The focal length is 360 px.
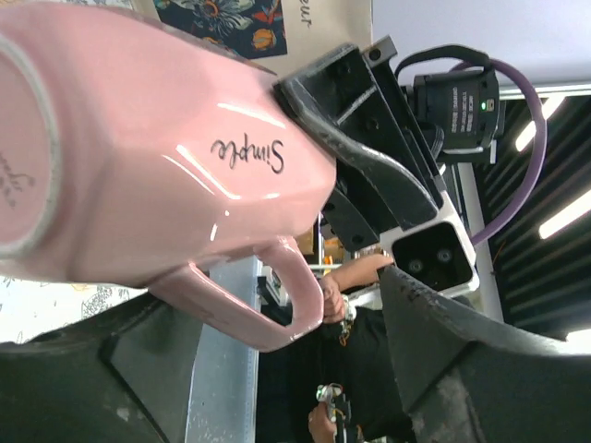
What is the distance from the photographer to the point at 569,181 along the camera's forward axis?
3.06 metres

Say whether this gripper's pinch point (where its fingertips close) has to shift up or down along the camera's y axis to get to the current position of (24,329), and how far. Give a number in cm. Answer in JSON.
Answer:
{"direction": "down", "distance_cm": 4.9}

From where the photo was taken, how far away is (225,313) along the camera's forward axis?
4.28 inches

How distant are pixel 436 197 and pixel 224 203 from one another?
15.1 cm

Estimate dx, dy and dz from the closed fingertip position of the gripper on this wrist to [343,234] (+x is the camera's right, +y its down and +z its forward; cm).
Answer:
(2.9, -1.4, 5.6)

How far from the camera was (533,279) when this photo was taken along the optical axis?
11.744ft

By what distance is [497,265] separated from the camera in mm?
4126

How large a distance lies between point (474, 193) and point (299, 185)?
15.225 feet

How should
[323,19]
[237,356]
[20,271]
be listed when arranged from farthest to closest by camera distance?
1. [237,356]
2. [323,19]
3. [20,271]

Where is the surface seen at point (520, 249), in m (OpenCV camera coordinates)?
(2.357, 0.261, 3.763)

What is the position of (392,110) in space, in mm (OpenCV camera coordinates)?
(53, -63, 198)

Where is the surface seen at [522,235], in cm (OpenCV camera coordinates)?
(235.2, 11.4, 372.5)

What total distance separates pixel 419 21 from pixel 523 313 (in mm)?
3791

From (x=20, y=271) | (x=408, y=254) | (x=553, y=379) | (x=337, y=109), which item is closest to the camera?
(x=553, y=379)

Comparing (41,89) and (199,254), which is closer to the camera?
(41,89)

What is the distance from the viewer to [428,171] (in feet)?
0.66

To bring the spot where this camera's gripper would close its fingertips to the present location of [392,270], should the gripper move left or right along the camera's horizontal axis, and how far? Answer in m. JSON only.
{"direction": "right", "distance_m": 0.037}

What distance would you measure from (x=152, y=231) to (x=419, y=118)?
0.22 m

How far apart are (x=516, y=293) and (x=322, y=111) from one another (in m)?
4.44

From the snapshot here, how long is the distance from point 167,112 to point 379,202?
146 mm

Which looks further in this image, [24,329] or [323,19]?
[323,19]

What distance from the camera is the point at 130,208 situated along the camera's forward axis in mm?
75

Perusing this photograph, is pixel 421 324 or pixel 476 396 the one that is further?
pixel 421 324

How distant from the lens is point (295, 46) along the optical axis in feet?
1.40

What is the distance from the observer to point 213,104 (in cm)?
8.7

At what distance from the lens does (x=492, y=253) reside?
415.4cm

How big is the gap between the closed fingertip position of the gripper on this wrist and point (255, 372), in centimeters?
75.6
